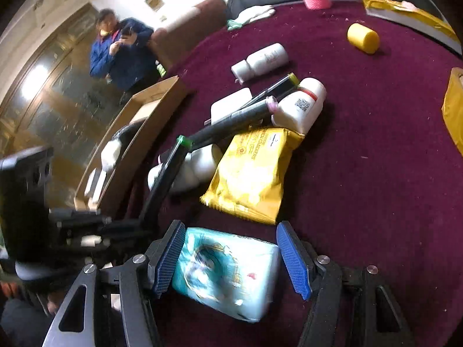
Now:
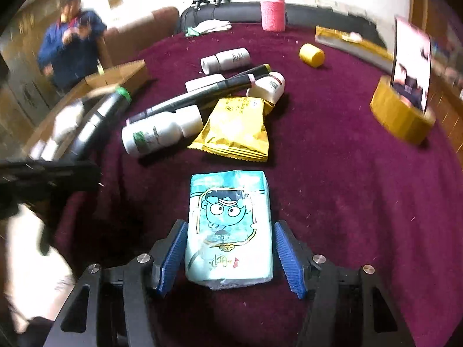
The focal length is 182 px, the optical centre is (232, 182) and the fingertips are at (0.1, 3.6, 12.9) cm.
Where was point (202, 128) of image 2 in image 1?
[212, 177]
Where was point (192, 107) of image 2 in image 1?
[207, 148]
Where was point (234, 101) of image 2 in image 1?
[250, 139]
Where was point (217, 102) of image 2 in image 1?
[231, 141]
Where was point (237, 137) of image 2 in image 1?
[243, 195]
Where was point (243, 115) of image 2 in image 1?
[255, 161]
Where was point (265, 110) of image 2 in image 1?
[291, 145]
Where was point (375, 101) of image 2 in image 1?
[446, 107]
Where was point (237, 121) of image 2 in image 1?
[246, 171]
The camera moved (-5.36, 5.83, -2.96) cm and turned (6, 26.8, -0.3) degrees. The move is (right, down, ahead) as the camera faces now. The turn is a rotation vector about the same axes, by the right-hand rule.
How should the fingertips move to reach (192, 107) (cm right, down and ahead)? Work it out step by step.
Same point in image 1: (207, 148)
Lens distortion: small
With the camera's turn undone = (207, 148) rotated by (-6, -26.8, 0.3) degrees = (108, 163)
Parallax in x = 108 - 192 = -84 px
Pixels from centre = 108 - 232 = -124 px
Depth = (focal length · move right - pixels from centre · move ahead) / parallax = (182 · (-5.36) - (-124) · (-2.96)) / (-84) = (-975.52 - 367.04) / (-84) = -1342.56 / (-84) = 16.0 cm
Right of the camera ≈ -3.8 cm
Down from the camera ≈ -7.2 cm
From the fingertips = (right, down, depth) - fingertips = (-3.8, -7.2, 16.0) - (0.1, 3.6, 12.9) = (-3.9, -10.8, 3.1) cm
Is that point where the fingertips would close? no
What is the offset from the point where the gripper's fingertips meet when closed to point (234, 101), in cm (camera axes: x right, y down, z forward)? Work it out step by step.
Same point in image 1: (250, 139)
Lens distortion: small
With the camera's turn undone = (250, 139) rotated by (-6, -26.8, 0.3) degrees = (162, 157)
Parallax in x = 162 - 234 = -72 px
Pixels from centre = 162 - 232 = -70 px
Depth = (focal length · move right - pixels from centre · move ahead) / parallax = (182 · (-5.36) - (-70) · (-2.96)) / (-72) = (-975.52 - 207.2) / (-72) = -1182.72 / (-72) = 16.4 cm
Right of the camera ≈ 0.2 cm
Down from the camera ≈ -7.9 cm
From the fingertips = (right, down, depth) - fingertips = (0.2, -7.9, 16.4) - (0.1, 3.6, 12.9) = (0.1, -11.5, 3.5) cm
Is that point where the fingertips would close? no
